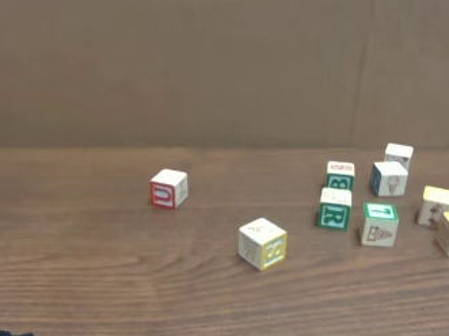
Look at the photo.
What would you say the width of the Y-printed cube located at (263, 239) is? roughly 4.2 cm
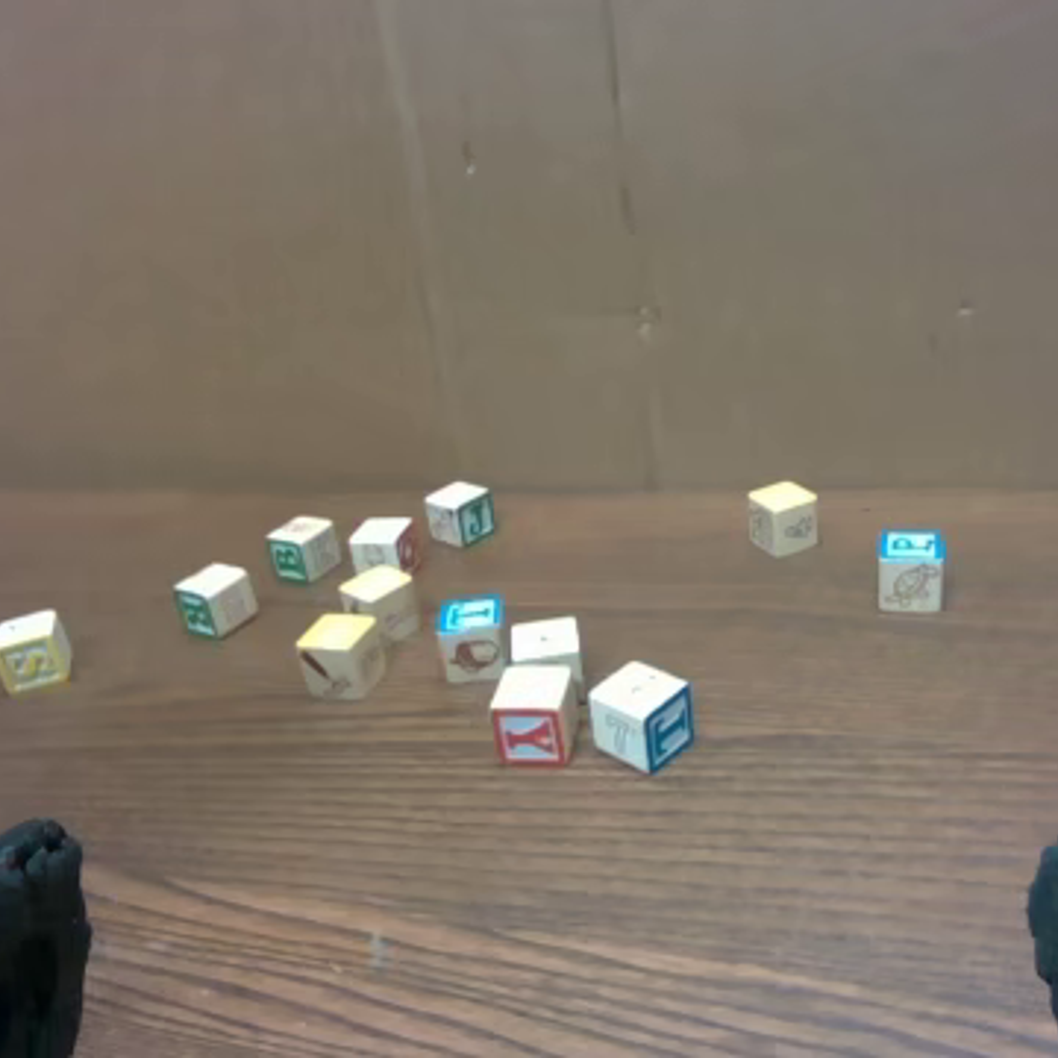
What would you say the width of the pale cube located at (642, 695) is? roughly 4.1 cm
